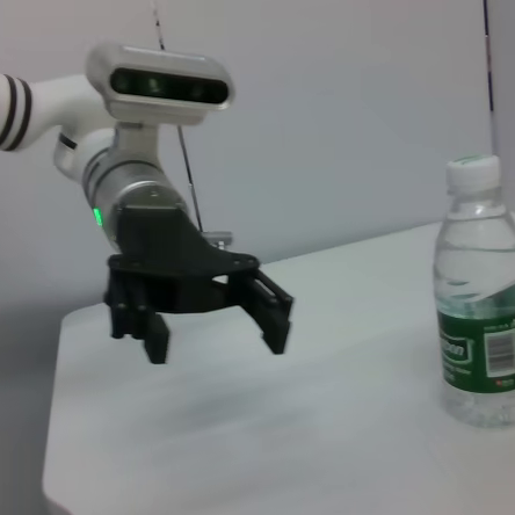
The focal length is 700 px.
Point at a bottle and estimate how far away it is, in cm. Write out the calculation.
Pixel: (480, 261)
Edge pixels: (474, 157), (489, 427)
Apparent span = √((489 - 474)² + (427 - 157)²) = 270 px
Actual span ≈ 17.8 cm
Depth = focal length × actual span / apparent span = 700 × 17.8 / 270 = 46.1 cm
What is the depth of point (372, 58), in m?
0.873
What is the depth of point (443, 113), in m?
0.911
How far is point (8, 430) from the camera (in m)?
0.902
